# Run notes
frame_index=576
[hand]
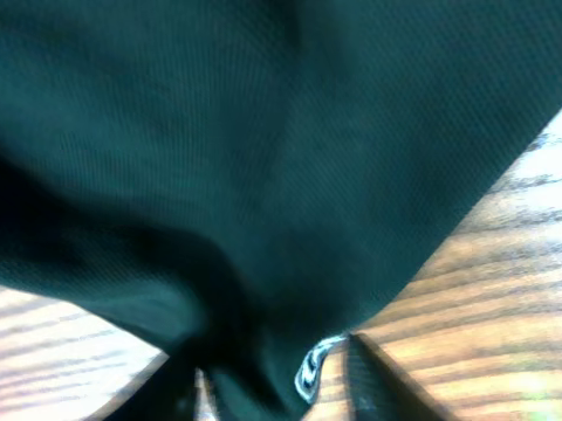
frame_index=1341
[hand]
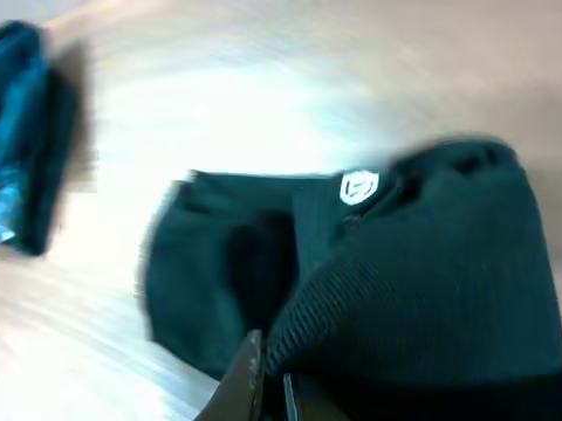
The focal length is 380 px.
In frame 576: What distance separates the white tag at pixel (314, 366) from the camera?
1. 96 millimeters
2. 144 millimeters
1

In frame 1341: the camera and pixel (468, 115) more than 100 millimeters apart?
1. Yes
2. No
1

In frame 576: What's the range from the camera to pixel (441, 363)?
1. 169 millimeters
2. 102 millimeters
2

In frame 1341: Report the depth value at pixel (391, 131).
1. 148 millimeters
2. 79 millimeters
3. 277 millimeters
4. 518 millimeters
3

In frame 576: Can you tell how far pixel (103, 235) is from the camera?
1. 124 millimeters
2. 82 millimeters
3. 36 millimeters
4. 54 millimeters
2

